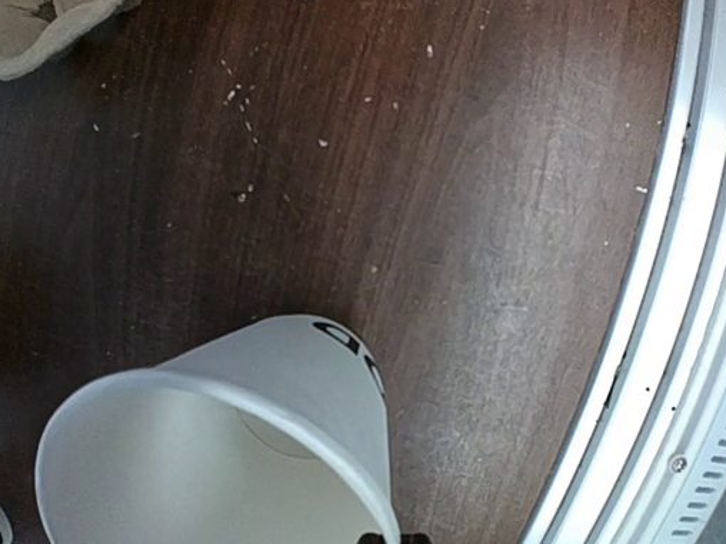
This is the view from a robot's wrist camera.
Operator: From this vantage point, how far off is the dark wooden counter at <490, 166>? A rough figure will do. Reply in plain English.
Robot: Estimated at 21 cm.
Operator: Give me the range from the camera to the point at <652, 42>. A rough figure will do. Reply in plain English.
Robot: It's about 19 cm away.
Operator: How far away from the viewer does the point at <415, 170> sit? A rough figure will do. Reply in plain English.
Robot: 21 cm.
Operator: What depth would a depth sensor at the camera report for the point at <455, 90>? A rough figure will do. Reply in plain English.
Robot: Maybe 20 cm.
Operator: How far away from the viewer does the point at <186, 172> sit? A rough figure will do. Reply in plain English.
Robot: Maybe 21 cm.
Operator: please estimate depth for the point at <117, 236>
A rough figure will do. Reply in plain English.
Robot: The point at <117, 236> sits about 22 cm away.
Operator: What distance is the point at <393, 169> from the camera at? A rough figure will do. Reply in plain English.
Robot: The depth is 21 cm.
